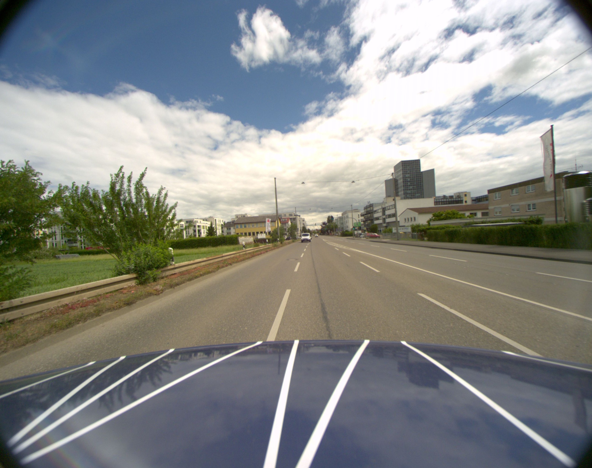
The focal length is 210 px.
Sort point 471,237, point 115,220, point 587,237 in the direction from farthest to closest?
point 471,237 > point 587,237 > point 115,220

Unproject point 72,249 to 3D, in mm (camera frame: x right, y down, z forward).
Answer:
(-5454, 315, 5055)

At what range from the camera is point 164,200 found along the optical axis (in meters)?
7.12

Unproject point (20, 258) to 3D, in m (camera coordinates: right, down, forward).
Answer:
(-5.15, 0.41, 3.87)

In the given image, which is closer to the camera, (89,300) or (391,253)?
(89,300)

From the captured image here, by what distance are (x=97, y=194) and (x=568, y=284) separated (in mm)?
13858

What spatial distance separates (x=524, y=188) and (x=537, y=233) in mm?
30937

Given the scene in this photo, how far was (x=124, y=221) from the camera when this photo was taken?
6.38 m

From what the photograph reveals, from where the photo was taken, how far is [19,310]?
3.29 metres

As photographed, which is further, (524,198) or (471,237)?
(524,198)

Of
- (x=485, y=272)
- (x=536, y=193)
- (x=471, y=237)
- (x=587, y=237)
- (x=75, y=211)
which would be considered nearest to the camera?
(x=75, y=211)

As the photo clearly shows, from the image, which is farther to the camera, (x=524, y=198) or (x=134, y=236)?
(x=524, y=198)

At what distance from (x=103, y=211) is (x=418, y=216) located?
63.4 metres

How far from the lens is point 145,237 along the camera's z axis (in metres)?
6.55

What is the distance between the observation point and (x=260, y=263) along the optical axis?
12.7 meters

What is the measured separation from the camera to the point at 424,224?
157 ft

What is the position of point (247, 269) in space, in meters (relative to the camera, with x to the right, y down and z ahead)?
(-2.56, 1.69, 10.73)

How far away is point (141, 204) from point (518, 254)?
1795 centimetres

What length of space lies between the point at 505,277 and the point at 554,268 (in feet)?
11.2

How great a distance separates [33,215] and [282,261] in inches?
431

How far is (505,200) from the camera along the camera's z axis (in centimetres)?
3710

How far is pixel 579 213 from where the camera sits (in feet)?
48.1

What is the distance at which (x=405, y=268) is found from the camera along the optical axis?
30.8 feet
